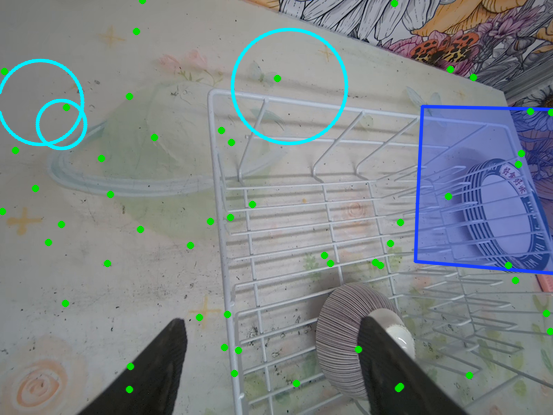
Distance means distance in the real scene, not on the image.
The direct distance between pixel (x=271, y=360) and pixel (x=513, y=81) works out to 89.8 centimetres.
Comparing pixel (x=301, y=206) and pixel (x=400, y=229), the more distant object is pixel (x=400, y=229).
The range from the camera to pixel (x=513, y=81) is 63.8 centimetres.
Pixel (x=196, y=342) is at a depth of 24.3 centimetres.
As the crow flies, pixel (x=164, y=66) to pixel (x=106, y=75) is 6.6 centimetres.
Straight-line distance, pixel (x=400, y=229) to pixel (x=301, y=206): 18.1 centimetres.
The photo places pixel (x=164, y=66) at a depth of 29.2 centimetres.
